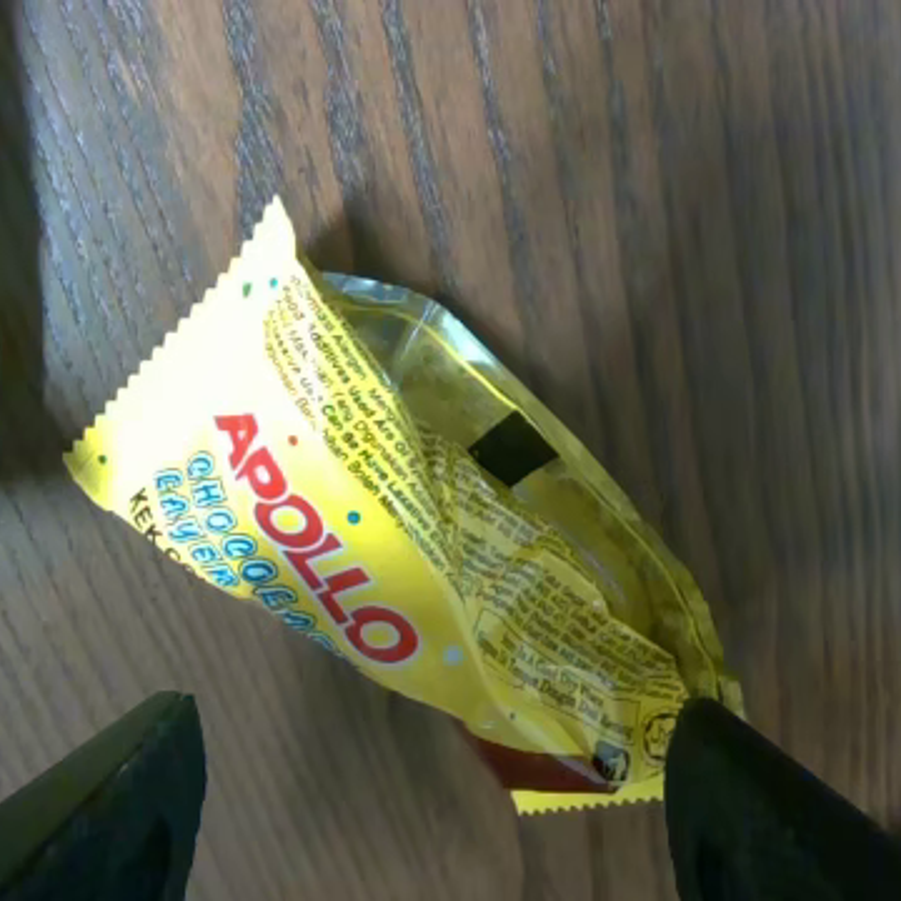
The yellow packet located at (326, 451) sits 3.5 centimetres from the gripper's fingertips.
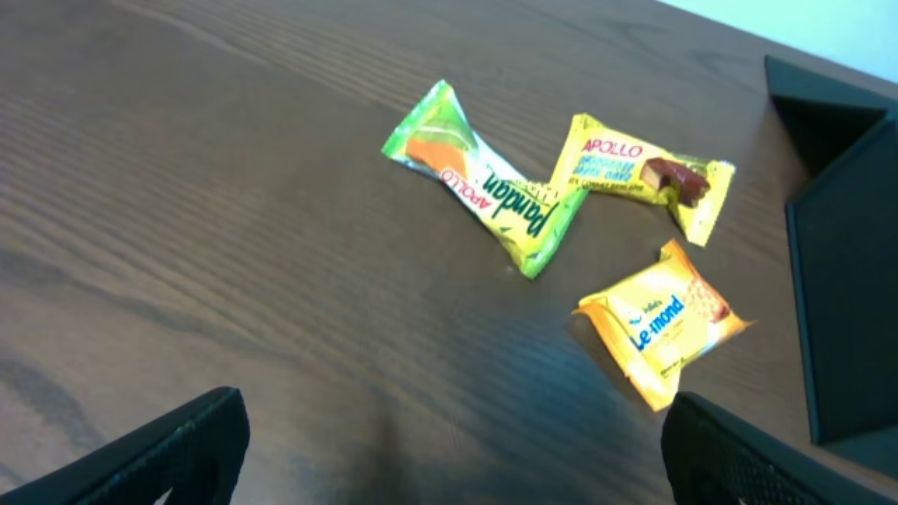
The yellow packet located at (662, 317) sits 16.0 centimetres from the gripper's fingertips.
